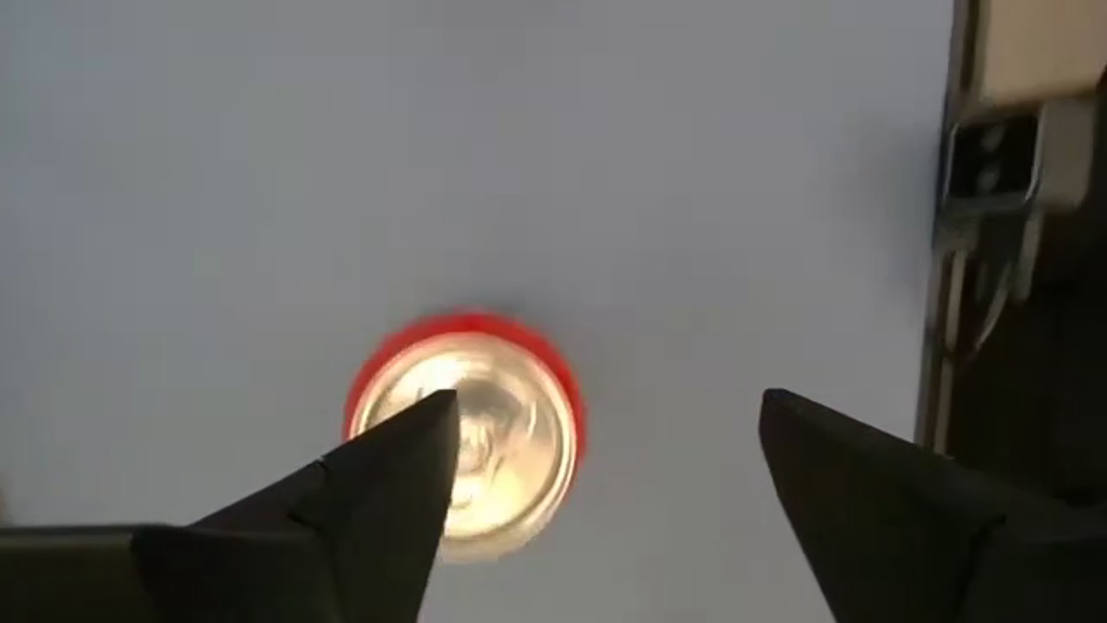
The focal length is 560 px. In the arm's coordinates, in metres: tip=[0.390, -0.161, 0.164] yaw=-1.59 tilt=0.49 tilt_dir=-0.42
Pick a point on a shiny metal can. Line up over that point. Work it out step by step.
Shiny metal can: pixel (471, 353)
Spot straight below the gripper: (558, 401)
Error right in the image ≈ -0.024 m
Error up in the image ≈ 0.014 m
Image right, in the arm's axes = (cos(yaw), sin(yaw)) = (cos(-1.59), sin(-1.59)) = (-0.019, -1.000)
Image up, in the arm's axes = (-sin(yaw), cos(yaw)) = (1.000, -0.019)
Move = error right × image right + error up × image up = -0.024 × (-0.019, -1.000) + 0.014 × (1.000, -0.019) = (0.014, 0.024) m
Goal = tip + move = (0.390, -0.161) + (0.014, 0.024) = (0.404, -0.137) m
Length of the move = √(0.014² + 0.024²) = 0.028 m
Lined up already (within 0.02 m)? 0.028 ≥ 0.02, so no
